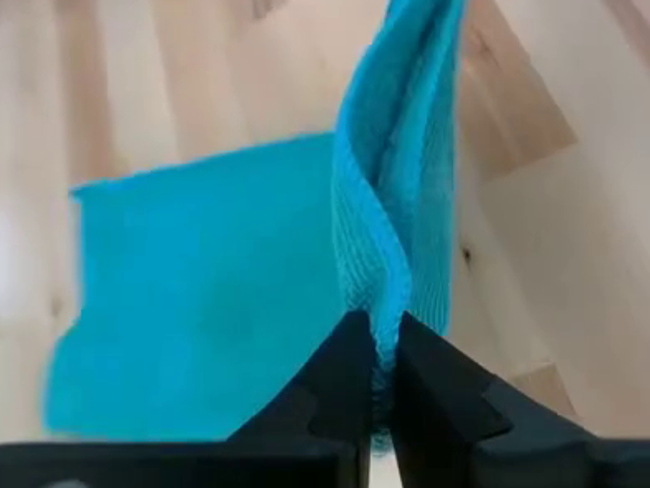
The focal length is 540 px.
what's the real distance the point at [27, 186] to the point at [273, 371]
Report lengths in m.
0.233 m

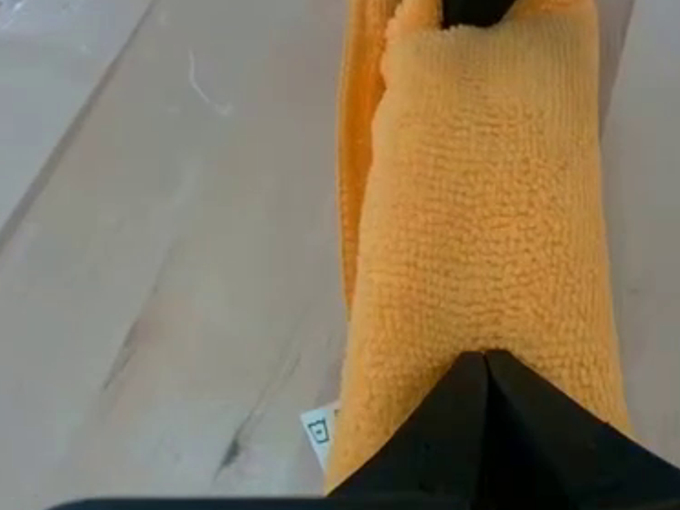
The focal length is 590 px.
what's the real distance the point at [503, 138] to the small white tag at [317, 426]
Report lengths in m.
0.075 m

